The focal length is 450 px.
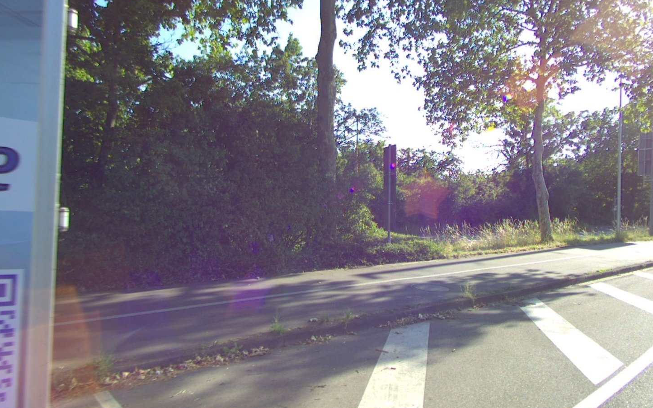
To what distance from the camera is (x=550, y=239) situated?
63.1ft

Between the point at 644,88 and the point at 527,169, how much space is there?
22.9 metres

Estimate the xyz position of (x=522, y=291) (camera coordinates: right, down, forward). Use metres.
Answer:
(3.81, 1.66, 8.98)

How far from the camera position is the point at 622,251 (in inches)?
644

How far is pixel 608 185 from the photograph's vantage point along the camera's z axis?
56243 mm

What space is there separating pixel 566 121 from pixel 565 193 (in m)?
7.67

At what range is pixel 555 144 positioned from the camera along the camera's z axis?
129 feet

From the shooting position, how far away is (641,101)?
1982 cm

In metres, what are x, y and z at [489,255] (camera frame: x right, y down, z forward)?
(4.91, 1.53, 13.87)

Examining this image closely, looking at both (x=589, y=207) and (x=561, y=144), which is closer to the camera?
(x=561, y=144)

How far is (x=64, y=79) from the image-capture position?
6.55ft

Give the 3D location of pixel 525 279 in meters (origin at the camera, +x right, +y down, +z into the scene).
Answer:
(4.21, 1.54, 9.76)

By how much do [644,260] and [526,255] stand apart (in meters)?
3.36

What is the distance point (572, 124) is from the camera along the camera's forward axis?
138ft

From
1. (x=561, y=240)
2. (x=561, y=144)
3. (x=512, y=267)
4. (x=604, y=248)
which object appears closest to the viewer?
(x=512, y=267)

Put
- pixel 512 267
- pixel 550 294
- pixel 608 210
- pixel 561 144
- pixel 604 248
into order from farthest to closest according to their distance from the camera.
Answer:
pixel 608 210, pixel 561 144, pixel 604 248, pixel 512 267, pixel 550 294

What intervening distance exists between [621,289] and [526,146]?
3791 centimetres

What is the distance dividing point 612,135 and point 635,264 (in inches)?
1871

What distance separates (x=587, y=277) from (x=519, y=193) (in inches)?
1676

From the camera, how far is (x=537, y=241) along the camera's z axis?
18.6 metres

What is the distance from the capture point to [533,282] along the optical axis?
9.47m

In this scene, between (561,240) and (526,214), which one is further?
(526,214)

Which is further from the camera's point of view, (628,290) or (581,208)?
(581,208)
